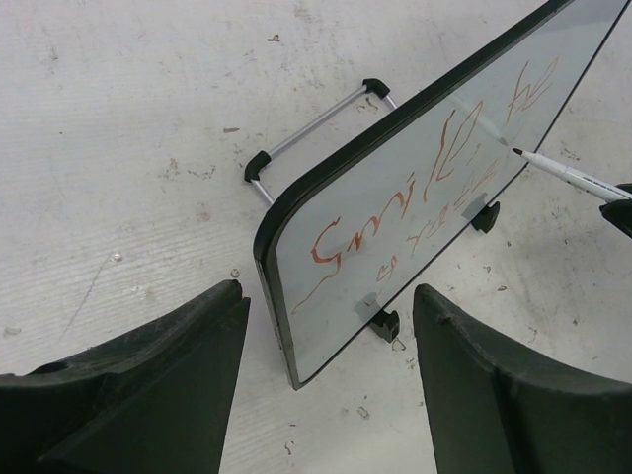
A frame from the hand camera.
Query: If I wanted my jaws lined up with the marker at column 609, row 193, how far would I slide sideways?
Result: Close to 17.4 centimeters right.
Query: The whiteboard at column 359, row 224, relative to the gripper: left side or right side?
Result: I'd say right.
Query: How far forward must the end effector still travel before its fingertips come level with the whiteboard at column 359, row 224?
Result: About 3.1 centimeters along the axis.
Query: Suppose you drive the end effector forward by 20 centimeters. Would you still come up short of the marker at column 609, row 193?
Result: No
